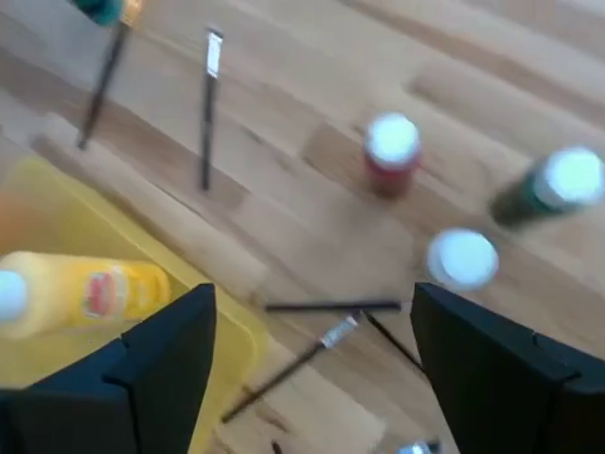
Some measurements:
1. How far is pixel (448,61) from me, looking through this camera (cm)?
Around 33.6 cm.
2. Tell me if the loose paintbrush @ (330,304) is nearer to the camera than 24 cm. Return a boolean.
false
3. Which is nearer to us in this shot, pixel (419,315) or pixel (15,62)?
pixel (419,315)
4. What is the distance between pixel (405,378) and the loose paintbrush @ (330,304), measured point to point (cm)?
That's roughly 7.8 cm.
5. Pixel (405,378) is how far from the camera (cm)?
About 31.2 cm from the camera.
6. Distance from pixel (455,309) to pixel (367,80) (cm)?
Somewhere around 29.6 cm.
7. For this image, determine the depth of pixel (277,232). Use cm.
34.4 cm or so.
